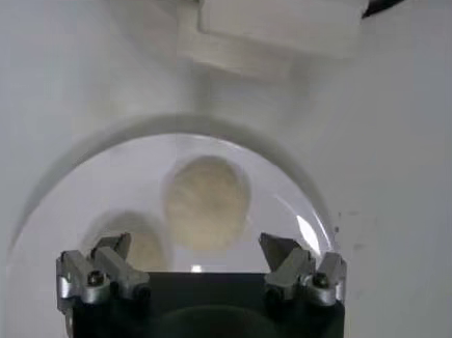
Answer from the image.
The bun is approximately 0.083 meters in width.
